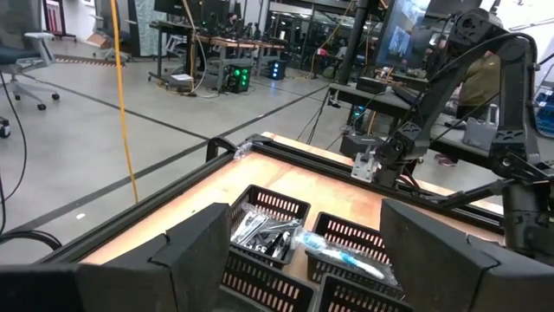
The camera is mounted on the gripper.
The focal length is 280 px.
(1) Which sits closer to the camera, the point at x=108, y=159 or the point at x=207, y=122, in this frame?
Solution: The point at x=108, y=159
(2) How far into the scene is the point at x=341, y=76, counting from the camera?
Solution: About 1.31 m
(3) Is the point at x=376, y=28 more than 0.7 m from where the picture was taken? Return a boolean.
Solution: True
